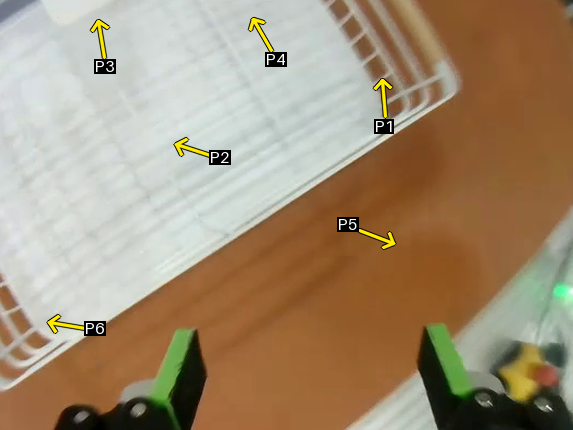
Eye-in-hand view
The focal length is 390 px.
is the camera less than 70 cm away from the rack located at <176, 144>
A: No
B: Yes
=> B: Yes
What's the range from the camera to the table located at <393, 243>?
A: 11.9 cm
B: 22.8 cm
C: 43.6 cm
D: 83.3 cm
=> C: 43.6 cm
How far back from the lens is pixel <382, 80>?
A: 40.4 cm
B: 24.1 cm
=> A: 40.4 cm
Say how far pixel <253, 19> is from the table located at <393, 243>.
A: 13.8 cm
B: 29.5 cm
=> B: 29.5 cm
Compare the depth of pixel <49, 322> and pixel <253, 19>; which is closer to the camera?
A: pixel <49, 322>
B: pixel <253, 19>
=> A: pixel <49, 322>
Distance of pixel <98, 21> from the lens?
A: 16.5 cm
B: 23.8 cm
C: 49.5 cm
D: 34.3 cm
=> D: 34.3 cm
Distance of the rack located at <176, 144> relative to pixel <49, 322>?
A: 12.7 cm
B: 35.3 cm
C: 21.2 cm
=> C: 21.2 cm
